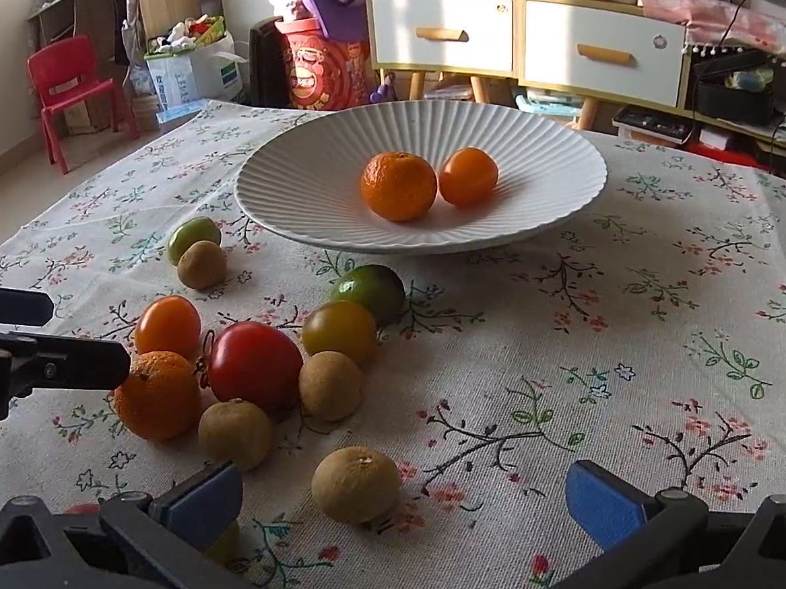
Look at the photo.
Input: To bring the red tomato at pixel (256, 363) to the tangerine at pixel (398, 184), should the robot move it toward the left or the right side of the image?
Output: right
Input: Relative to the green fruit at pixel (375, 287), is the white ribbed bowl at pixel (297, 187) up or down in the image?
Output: up
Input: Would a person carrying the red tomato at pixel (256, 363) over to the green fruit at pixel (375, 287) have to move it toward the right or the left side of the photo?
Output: right
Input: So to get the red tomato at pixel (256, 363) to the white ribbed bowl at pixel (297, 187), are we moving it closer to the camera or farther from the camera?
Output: farther
